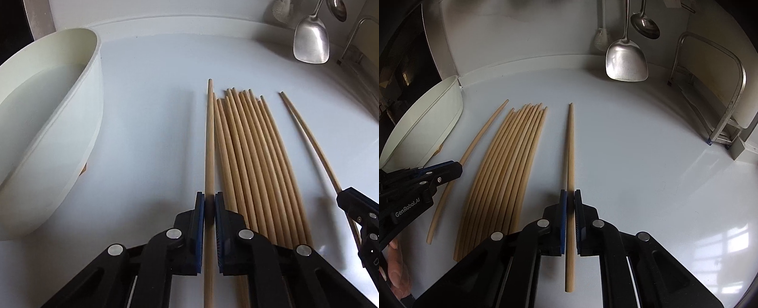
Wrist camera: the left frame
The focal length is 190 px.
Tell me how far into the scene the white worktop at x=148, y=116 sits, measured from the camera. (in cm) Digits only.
20.0
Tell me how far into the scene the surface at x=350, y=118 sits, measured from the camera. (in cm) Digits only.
21.6
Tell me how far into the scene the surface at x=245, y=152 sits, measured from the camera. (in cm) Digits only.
17.2
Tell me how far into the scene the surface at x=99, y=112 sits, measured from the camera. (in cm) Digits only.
17.0
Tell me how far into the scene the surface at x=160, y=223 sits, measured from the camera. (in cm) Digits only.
14.2
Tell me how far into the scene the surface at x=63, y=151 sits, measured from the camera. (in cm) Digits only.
11.3
